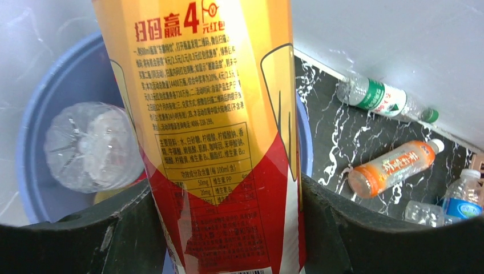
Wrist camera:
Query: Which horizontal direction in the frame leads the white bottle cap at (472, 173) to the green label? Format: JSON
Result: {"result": "left"}
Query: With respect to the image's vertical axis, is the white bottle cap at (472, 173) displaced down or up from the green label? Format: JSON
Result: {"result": "down"}
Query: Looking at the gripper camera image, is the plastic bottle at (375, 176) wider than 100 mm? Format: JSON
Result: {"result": false}
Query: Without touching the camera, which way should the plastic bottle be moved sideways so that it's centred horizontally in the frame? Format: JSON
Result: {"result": "left"}
